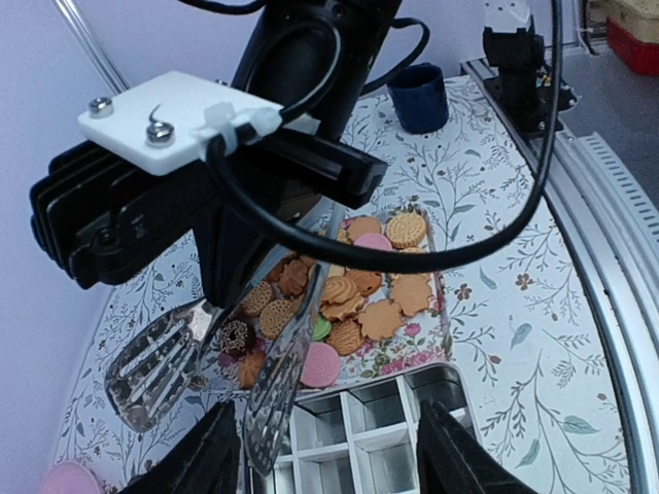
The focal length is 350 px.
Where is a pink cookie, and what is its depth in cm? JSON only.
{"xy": [321, 371], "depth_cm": 31.2}
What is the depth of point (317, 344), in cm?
32.4
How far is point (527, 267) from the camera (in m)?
0.31
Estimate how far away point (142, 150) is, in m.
0.07
